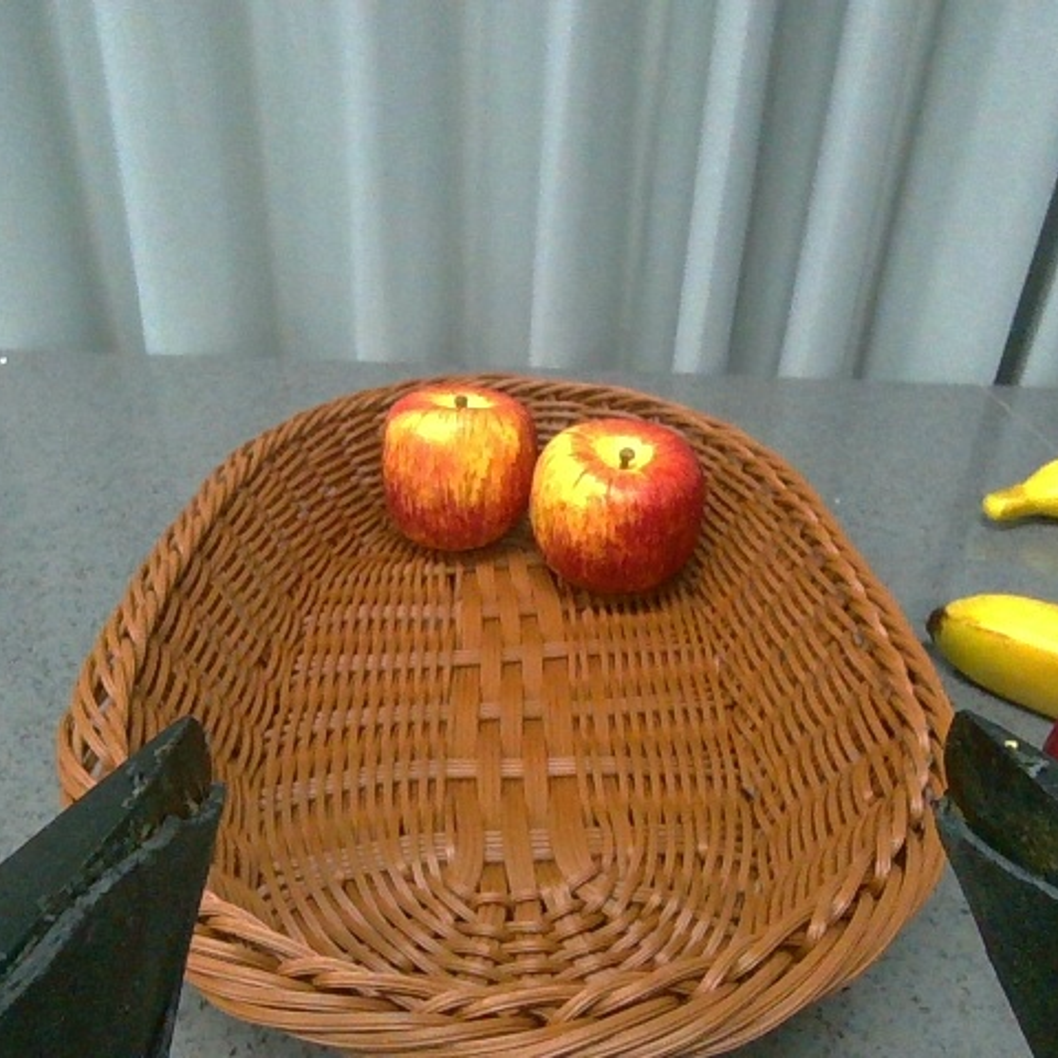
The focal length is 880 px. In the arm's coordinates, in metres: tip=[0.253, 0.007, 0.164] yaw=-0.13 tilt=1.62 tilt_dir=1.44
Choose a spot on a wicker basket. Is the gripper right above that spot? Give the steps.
Wicker basket: at (538, 816)
Where the gripper would land: below the picture
Offset right in the picture ≈ 0.013 m
Offset up in the picture ≈ 0.120 m
Picture right, in the arm's axes = (cos(yaw), sin(yaw)) = (cos(-0.13), sin(-0.13)) = (0.992, -0.130)
Picture up, in the arm's axes = (-sin(yaw), cos(yaw)) = (0.130, 0.992)
Move = offset right × picture right + offset up × picture up = 0.013 × (0.992, -0.130) + 0.120 × (0.130, 0.992) = (0.028, 0.117) m
Goal = tip + move = (0.253, 0.007) + (0.028, 0.117) = (0.281, 0.124) m
Length of the move = √(0.028² + 0.117²) = 0.120 m
Lined up (within 0.02 m)? 0.120 ≥ 0.02, so no
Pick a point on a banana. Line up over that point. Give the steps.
Banana: at (1023, 649)
Where the gripper would land: below the picture
Offset right in the picture ≈ 0.196 m
Offset up in the picture ≈ 0.188 m
Picture right, in the arm's axes = (cos(yaw), sin(yaw)) = (cos(-0.13), sin(-0.13)) = (0.992, -0.130)
Picture up, in the arm's axes = (-sin(yaw), cos(yaw)) = (0.130, 0.992)
Move = offset right × picture right + offset up × picture up = 0.196 × (0.992, -0.130) + 0.188 × (0.130, 0.992) = (0.219, 0.161) m
Goal = tip + move = (0.253, 0.007) + (0.219, 0.161) = (0.472, 0.168) m
Length of the move = √(0.219² + 0.161²) = 0.272 m
Lined up before moving (within 0.02 m)? 0.272 ≥ 0.02, so no
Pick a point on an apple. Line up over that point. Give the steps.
Apple: at (618, 483)
Where the gripper would land: below the picture
Offset right in the picture ≈ 0.045 m
Offset up in the picture ≈ 0.225 m
Picture right, in the arm's axes = (cos(yaw), sin(yaw)) = (cos(-0.13), sin(-0.13)) = (0.992, -0.130)
Picture up, in the arm's axes = (-sin(yaw), cos(yaw)) = (0.130, 0.992)
Move = offset right × picture right + offset up × picture up = 0.045 × (0.992, -0.130) + 0.225 × (0.130, 0.992) = (0.074, 0.217) m
Goal = tip + move = (0.253, 0.007) + (0.074, 0.217) = (0.327, 0.224) m
Length of the move = √(0.074² + 0.217²) = 0.229 m
Lined up before moving (within 0.02 m)? 0.229 ≥ 0.02, so no
